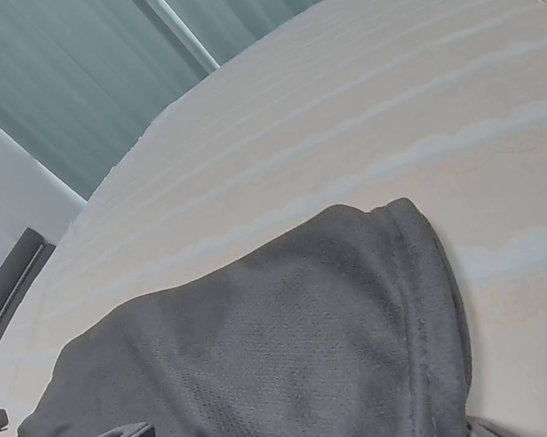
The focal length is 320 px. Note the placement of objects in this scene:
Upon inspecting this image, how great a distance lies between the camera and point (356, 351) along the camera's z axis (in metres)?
0.10

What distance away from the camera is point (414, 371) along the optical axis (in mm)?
81

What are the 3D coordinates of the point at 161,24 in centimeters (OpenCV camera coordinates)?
(-54.9, -96.3, 142.7)

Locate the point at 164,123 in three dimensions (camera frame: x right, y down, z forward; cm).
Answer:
(-36.7, -32.7, 105.0)

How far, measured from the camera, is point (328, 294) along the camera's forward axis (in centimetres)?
11.5

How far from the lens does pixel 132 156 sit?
3.309 feet

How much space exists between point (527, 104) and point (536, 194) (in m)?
0.07

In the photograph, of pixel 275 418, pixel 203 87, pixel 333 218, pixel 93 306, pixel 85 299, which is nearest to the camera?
pixel 275 418

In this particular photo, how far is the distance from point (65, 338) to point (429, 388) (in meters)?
0.39

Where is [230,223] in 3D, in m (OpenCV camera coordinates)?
(-0.033, 0.003, 0.242)

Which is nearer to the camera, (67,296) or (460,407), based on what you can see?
(460,407)

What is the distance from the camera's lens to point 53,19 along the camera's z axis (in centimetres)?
140.3

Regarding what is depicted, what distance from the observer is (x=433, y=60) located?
9.06 inches

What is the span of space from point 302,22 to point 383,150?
0.81 m

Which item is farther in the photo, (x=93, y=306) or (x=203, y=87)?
(x=203, y=87)

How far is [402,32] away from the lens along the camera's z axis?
317mm

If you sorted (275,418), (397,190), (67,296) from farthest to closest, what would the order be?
1. (67,296)
2. (397,190)
3. (275,418)

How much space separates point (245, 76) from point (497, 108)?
0.62m

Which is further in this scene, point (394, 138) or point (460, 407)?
point (394, 138)

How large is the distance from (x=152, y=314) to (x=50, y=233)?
251.3 centimetres

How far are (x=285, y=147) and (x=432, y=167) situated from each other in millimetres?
147

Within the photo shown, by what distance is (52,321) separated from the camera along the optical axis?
405 mm

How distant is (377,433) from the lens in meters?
0.07
